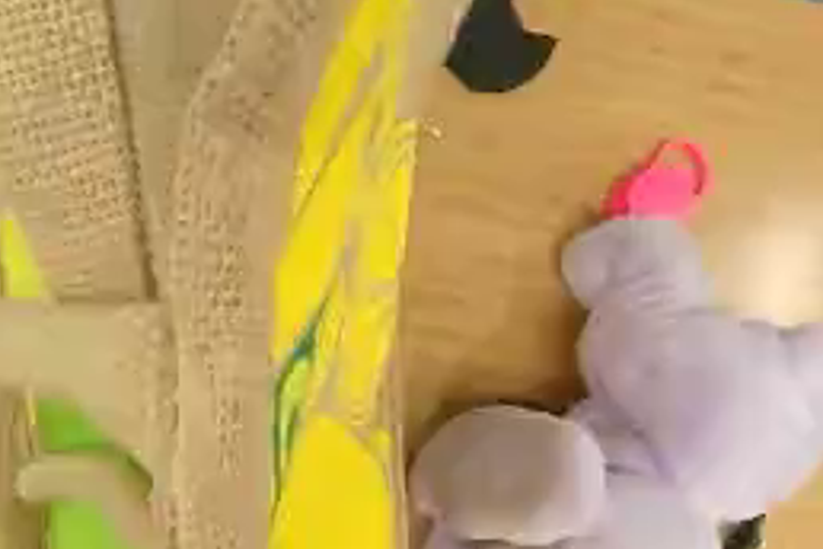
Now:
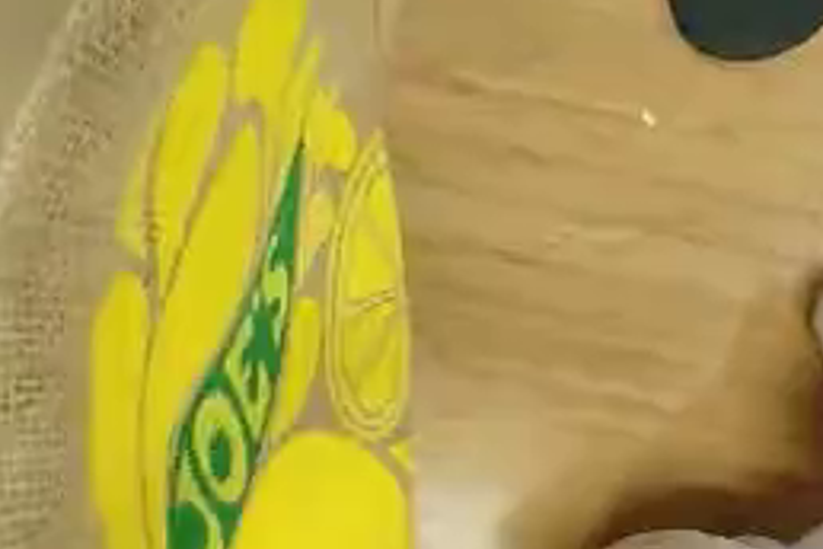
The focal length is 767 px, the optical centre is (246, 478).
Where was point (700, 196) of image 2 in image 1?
[475, 183]
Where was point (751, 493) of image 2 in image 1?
[527, 397]
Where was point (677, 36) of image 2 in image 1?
[451, 75]
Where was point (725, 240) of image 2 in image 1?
[496, 214]
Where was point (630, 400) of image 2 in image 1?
[441, 330]
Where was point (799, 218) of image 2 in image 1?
[542, 200]
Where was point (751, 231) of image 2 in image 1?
[512, 207]
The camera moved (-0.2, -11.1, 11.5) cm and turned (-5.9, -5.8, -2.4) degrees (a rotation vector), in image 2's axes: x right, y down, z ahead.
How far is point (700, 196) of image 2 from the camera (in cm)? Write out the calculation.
Match in image 1: (475, 183)
Lens distortion: small
With the camera's turn undone = (475, 183) rotated by (5.9, 5.8, 2.4) degrees = (591, 87)
Shift in x = 591 - 700 = -109 px
Pixels from centre = 591 - 246 = 345 px
Depth = (focal length · move right - pixels from centre · move ahead) / shift = (767 · (-0.2) - 345 · 11.5) / (-109) = (-153.4 - 3967.5) / (-109) = -4120.9 / (-109) = 37.8 cm
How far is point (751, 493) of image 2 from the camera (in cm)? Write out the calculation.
Match in image 1: (527, 397)
Lens distortion: small
With the camera's turn undone = (527, 397) rotated by (5.9, 5.8, 2.4) degrees = (629, 325)
Shift in y = 325 - 493 = -168 px
Pixels from centre = 325 - 478 = -153 px
Depth = (focal length · move down - pixels from centre · move ahead) / shift = (767 · (-11.1) - (-153) · 11.5) / (-168) = (-8513.7 - (-1759.5)) / (-168) = -6754.2 / (-168) = 40.2 cm
